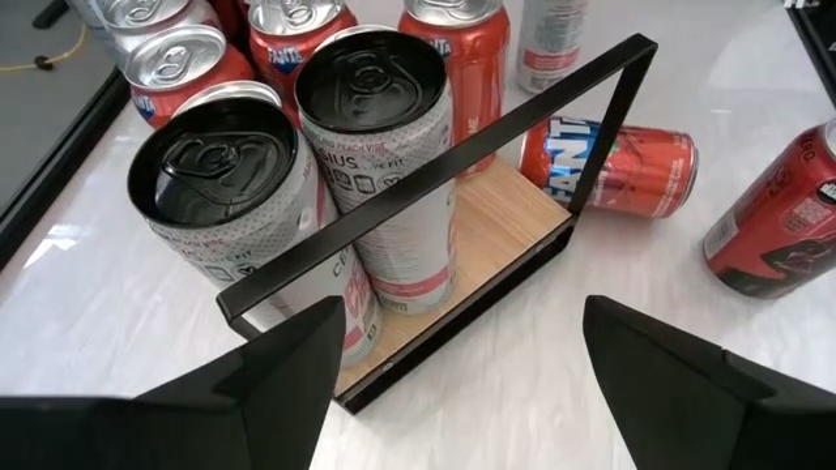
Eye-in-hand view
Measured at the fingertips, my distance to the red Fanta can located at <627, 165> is 0.241 m.
